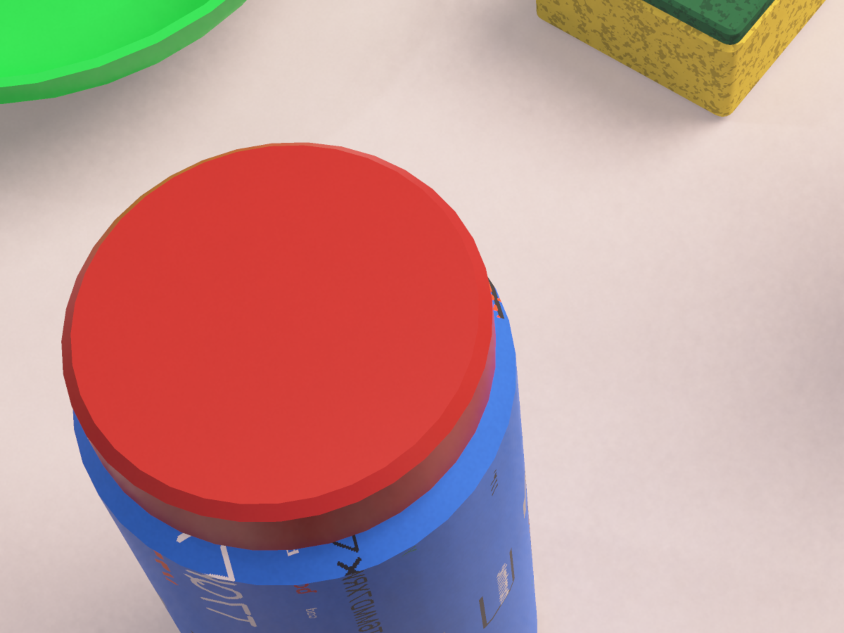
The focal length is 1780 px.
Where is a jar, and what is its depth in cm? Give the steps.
Position in the image: (304, 401)
Opposite edges: (73, 414), (517, 378)
Apparent span = √((517 - 73)² + (414 - 378)²) = 445 px
Actual span ≈ 7.1 cm
Distance = focal length × actual span / apparent span = 1780 × 7.1 / 445 = 28.4 cm
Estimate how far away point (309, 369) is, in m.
0.27
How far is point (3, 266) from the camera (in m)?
0.47
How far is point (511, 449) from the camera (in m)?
0.29
